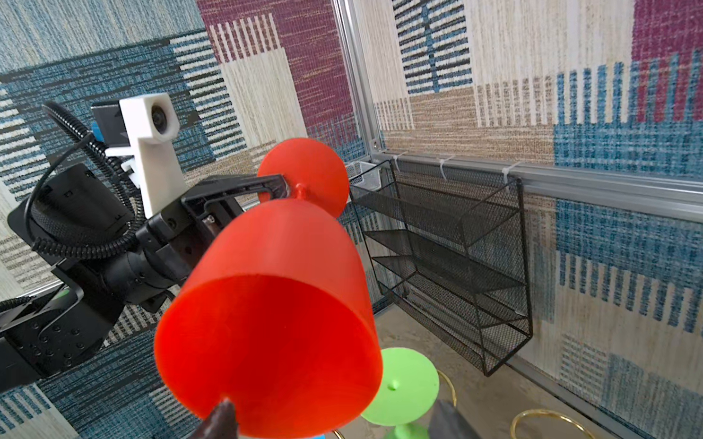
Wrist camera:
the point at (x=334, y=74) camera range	0.749 m
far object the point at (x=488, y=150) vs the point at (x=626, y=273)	the point at (x=488, y=150)
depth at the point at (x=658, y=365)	0.462 m
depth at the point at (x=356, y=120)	0.802 m
